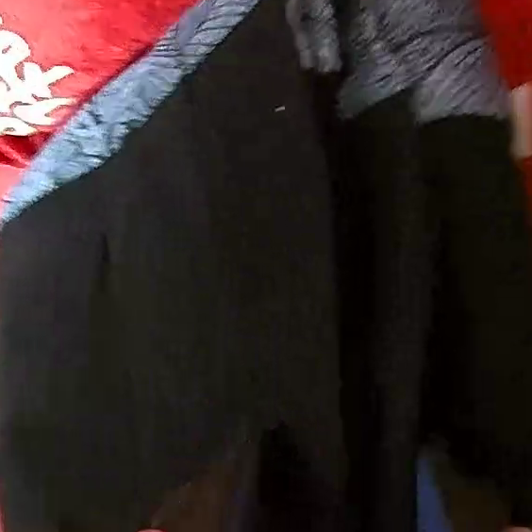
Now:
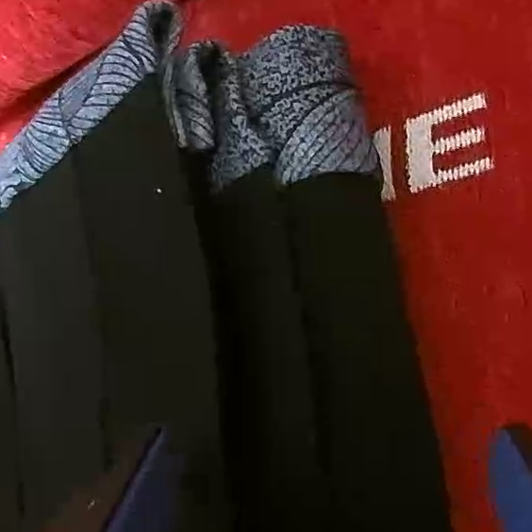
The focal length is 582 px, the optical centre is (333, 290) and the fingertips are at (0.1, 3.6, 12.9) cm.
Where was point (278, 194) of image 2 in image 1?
[415, 129]
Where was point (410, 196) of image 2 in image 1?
out of view
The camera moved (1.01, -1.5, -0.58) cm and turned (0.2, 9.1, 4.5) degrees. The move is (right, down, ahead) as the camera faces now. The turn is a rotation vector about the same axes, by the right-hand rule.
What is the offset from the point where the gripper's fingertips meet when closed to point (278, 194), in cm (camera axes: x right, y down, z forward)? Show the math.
Match in image 1: (415, 129)
Lens distortion: small
Corrected for the turn = (415, 129) rotated by (-0.2, -9.1, -4.5) degrees = (309, 130)
Parallax in y = 130 - 194 = -64 px
Pixels from centre = 130 - 290 = -160 px
Depth = (focal length · move down - pixels from centre · move ahead) / parallax = (582 · (-1.5) - (-160) · (-0.58)) / (-64) = (-873 - 92.8) / (-64) = -965.8 / (-64) = 15.1 cm
Right of the camera = (x - centre x) · depth / focal length = (278 - 333) · 15.1 / 582 = -1.4 cm
Down from the camera = (y - centre y) · depth / focal length = (194 - 290) · 15.1 / 582 = -2.5 cm
Offset = (right, down, depth) - fingertips = (-1.4, -2.5, 15.1) - (0.1, 3.6, 12.9) = (-1.5, -6.1, 2.2) cm
Would the fingertips close on that exact spot? no
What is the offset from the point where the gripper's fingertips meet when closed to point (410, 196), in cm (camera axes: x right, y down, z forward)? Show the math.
Match in image 1: out of view, so can't triangulate
Depth by eye ≈ 17.2 cm
Right of the camera = (x - centre x) · depth / focal length = (410 - 333) · 17.2 / 582 = 2.3 cm
Down from the camera = (y - centre y) · depth / focal length = (196 - 290) · 17.2 / 582 = -2.8 cm
Offset = (right, down, depth) - fingertips = (2.3, -2.8, 17.2) - (0.1, 3.6, 12.9) = (2.2, -6.4, 4.3) cm
Would the fingertips close on that exact spot? no
